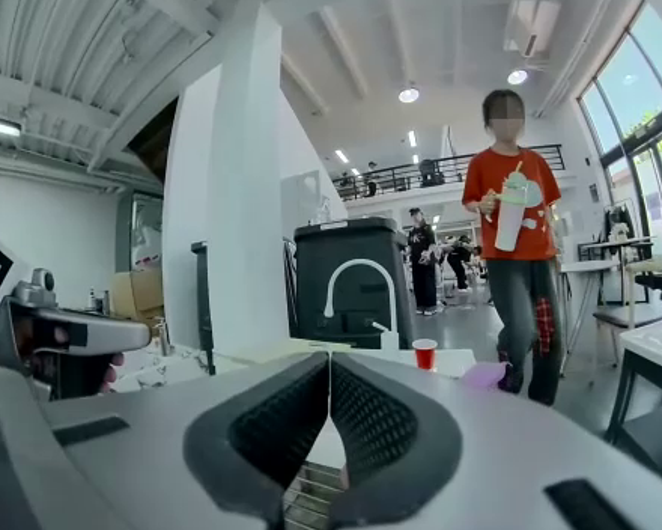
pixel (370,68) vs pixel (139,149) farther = pixel (370,68)
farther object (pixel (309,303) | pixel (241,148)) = pixel (309,303)
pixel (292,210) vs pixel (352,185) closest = pixel (292,210)
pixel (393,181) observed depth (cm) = 608
